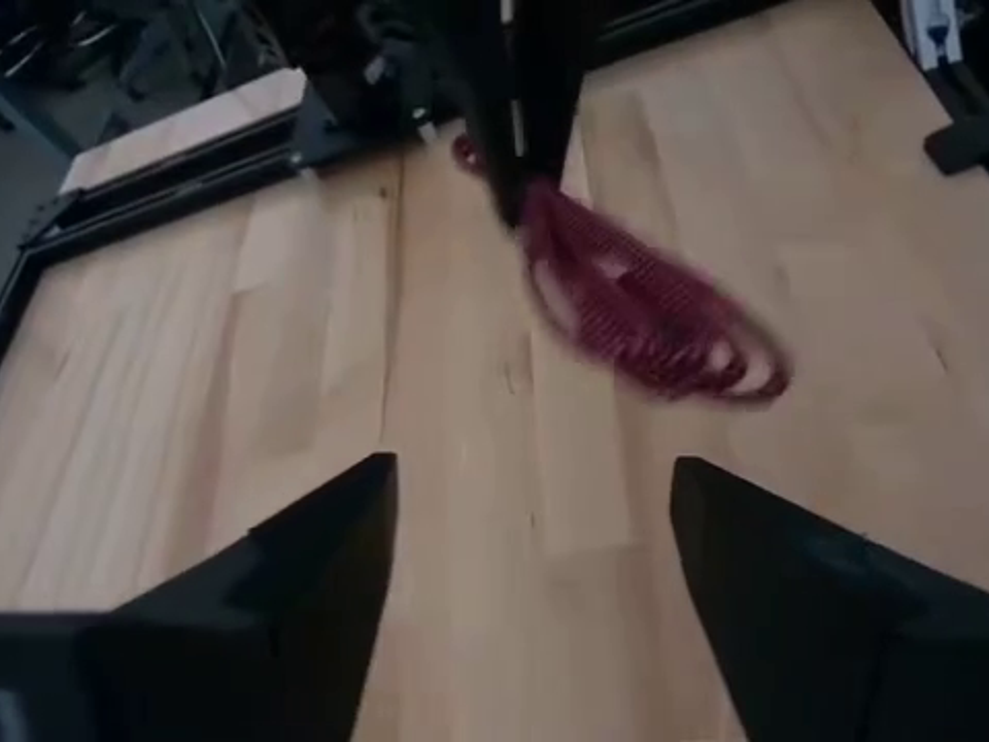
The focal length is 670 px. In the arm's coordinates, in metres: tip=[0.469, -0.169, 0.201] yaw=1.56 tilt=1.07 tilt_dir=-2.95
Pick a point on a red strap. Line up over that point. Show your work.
Red strap: pixel (635, 310)
Where the gripper would land: (691, 735)
Gap right in the image ≈ 0.018 m (measured parallel to the ground, though from here the point appears left of the landing spot)
Gap up in the image ≈ 0.048 m
Image right, in the arm's axes = (cos(yaw), sin(yaw)) = (cos(1.56), sin(1.56)) = (0.011, 1.000)
Image up, in the arm's axes = (-sin(yaw), cos(yaw)) = (-1.000, 0.011)
Move = gap right × image right + gap up × image up = 0.018 × (0.011, 1.000) + 0.048 × (-1.000, 0.011) = (-0.048, 0.019) m
Goal = tip + move = (0.469, -0.169) + (-0.048, 0.019) = (0.421, -0.150) m
Length of the move = √((-0.048)² + 0.019²) = 0.052 m
Lined up before the move (within 0.02 m)? 0.052 ≥ 0.02, so no
